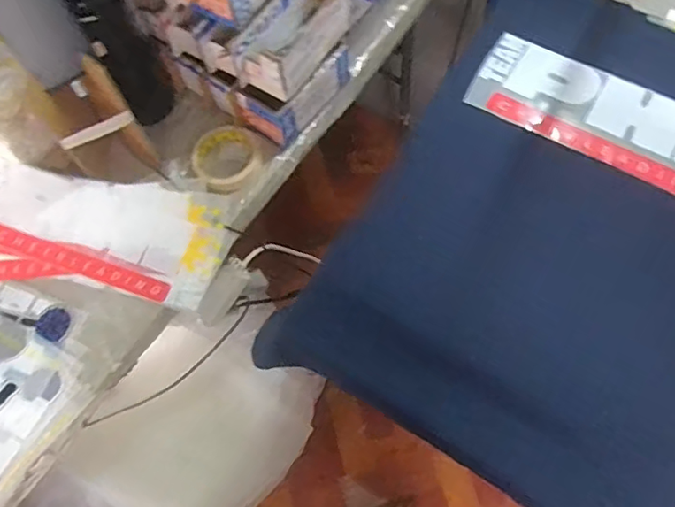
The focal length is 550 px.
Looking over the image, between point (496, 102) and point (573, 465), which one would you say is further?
point (496, 102)

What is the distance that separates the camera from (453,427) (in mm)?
614

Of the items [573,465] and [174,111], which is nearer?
[573,465]

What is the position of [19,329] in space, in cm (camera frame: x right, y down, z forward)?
(-42.8, 10.4, 75.8)

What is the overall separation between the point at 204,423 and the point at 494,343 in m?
0.569

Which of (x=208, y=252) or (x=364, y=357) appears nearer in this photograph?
(x=364, y=357)

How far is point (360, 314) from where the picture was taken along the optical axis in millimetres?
620

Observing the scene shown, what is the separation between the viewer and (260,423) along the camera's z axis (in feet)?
3.154

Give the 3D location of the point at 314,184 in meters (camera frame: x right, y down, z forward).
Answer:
(-0.073, -0.227, 1.854)

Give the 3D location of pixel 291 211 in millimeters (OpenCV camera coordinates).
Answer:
(-149, -134, 1837)

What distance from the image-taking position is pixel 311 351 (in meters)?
0.607

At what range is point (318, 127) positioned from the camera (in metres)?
0.860

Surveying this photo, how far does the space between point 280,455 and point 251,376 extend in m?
0.147

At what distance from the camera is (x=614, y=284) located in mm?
609

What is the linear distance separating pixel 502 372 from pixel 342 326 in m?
0.191

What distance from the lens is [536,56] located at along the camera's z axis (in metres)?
0.696

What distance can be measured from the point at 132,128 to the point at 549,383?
62.1 centimetres

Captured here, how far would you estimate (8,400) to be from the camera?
70.9cm

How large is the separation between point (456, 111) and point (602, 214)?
207mm

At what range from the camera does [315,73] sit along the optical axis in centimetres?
78.6

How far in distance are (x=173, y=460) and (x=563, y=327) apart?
2.227 feet

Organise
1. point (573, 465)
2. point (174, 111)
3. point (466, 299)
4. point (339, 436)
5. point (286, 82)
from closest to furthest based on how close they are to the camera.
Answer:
point (573, 465), point (466, 299), point (286, 82), point (174, 111), point (339, 436)

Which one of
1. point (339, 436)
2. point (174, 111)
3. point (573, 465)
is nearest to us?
point (573, 465)
